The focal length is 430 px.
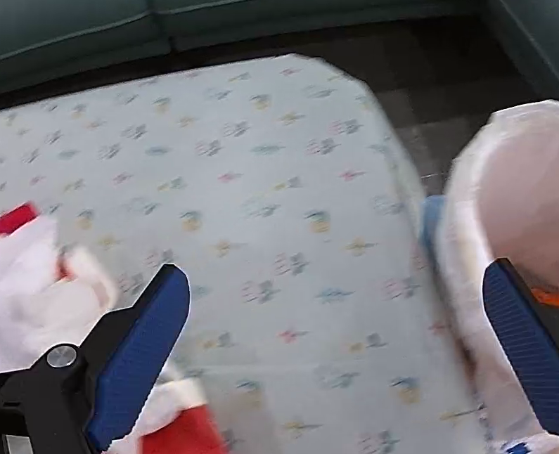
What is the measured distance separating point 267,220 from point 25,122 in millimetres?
298

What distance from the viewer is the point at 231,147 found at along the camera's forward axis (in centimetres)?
36.0

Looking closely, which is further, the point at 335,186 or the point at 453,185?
the point at 335,186

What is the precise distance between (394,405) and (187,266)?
0.169 metres

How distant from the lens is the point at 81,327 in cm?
23.3

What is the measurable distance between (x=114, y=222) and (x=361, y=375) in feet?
0.713

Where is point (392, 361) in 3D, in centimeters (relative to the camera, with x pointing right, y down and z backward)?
(6.9, 8.8, -26.3)

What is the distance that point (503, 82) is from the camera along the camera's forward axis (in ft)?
3.072

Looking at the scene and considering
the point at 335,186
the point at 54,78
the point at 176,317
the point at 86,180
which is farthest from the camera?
the point at 54,78

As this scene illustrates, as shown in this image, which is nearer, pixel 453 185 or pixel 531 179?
pixel 453 185

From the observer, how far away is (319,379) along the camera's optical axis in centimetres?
26.3

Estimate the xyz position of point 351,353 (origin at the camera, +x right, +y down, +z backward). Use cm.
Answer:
(4.4, 8.2, -26.8)

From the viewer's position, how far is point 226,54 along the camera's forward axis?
3.135ft

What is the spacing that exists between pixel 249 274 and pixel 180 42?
2.149ft

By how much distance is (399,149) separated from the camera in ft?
1.224

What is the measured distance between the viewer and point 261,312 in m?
0.289

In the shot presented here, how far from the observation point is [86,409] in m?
0.074

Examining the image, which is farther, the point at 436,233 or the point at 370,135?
the point at 370,135

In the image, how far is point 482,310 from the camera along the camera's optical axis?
0.795ft

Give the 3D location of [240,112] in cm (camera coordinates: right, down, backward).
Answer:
(-3.6, -10.2, -37.8)

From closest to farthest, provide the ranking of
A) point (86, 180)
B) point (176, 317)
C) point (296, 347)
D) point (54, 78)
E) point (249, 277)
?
1. point (176, 317)
2. point (296, 347)
3. point (249, 277)
4. point (86, 180)
5. point (54, 78)

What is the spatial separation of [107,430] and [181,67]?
37.20 inches

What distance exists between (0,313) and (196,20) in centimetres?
67.1
